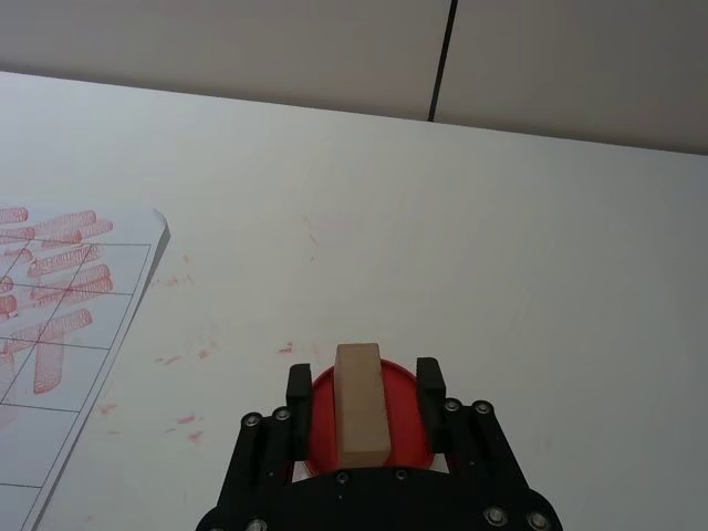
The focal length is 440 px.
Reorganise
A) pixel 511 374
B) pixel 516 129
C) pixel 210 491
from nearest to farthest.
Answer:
pixel 210 491 < pixel 511 374 < pixel 516 129

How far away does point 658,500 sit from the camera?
20.1 centimetres

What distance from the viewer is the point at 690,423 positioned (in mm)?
221

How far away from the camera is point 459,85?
1.032 ft

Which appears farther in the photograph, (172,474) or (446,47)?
(446,47)

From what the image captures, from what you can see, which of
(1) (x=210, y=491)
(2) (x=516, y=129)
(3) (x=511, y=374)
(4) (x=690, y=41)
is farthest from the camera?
(2) (x=516, y=129)

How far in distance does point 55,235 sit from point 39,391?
0.322 feet

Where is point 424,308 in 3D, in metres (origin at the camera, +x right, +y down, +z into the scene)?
(0.039, 0.024, 0.248)

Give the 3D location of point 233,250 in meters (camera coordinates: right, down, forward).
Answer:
(-0.073, -0.009, 0.263)

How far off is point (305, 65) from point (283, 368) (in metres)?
0.226

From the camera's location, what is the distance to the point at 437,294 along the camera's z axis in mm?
252

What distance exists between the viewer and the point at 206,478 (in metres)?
0.200

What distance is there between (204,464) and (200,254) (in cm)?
11.7

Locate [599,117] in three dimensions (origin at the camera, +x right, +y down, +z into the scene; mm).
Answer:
(177, -107, 313)

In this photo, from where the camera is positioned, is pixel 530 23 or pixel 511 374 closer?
pixel 511 374

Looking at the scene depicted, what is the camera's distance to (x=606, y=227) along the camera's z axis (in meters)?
0.280

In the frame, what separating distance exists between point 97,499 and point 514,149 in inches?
12.58

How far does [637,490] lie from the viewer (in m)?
0.202

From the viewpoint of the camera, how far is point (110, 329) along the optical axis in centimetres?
23.6

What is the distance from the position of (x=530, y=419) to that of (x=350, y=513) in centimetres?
15.0

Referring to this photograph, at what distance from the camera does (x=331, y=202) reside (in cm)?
28.3

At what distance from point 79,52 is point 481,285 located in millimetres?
368

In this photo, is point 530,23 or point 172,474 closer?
point 172,474
